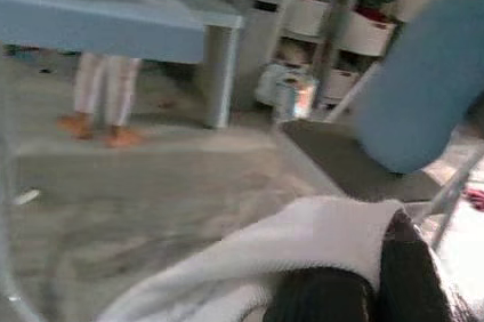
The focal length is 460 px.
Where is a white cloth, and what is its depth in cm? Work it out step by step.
Position in the image: (121, 69)
Edge pixels: (75, 83), (134, 93)
Apparent size = √((134 − 75)² + (93 − 83)²) = 60 px
Physical size ≈ 18.8 cm
Distance from the camera = focal length × physical size ÷ apparent size = 460 × 18.8 ÷ 60 = 144.1 cm
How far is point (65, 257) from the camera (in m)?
1.093
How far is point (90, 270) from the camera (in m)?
1.084
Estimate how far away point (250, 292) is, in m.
0.083
